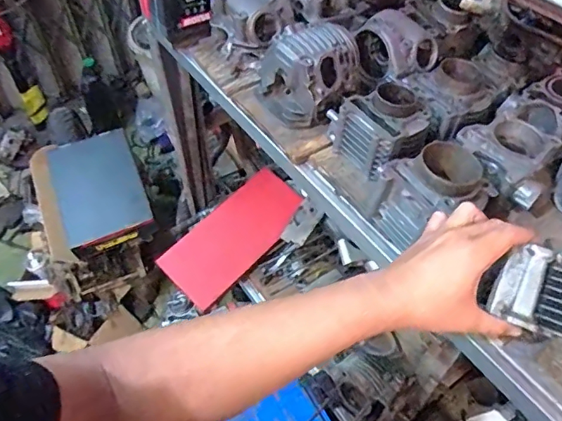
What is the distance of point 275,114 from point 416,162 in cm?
24.5

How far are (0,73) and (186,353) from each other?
2.139 meters

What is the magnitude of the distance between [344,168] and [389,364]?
40.3cm

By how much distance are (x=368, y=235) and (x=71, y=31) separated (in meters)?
2.032

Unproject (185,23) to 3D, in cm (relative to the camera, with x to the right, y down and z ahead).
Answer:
(-15.7, -31.0, 80.4)

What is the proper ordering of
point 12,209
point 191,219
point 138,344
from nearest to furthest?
point 138,344, point 191,219, point 12,209

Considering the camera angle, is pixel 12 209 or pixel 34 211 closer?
pixel 34 211

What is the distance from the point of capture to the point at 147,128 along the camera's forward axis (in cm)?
203.8

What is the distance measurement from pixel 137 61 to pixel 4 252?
3.014ft

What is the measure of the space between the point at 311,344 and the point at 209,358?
83 millimetres

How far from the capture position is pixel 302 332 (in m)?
0.414

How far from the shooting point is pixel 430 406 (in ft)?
3.297

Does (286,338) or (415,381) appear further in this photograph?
(415,381)

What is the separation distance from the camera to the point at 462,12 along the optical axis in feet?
2.430

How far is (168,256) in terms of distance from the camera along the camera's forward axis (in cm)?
121.7

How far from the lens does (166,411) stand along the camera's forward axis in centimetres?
38.8

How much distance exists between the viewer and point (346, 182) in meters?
0.639

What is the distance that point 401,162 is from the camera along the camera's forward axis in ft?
1.846

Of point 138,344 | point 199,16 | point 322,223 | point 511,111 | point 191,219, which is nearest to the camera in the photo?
point 138,344

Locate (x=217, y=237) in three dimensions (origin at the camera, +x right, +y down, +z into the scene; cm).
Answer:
(-15.8, 6.6, 126.5)

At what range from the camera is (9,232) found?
6.029 ft

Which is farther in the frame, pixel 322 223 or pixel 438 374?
pixel 322 223

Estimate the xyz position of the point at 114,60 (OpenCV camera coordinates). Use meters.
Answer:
(-0.715, -0.655, 2.143)
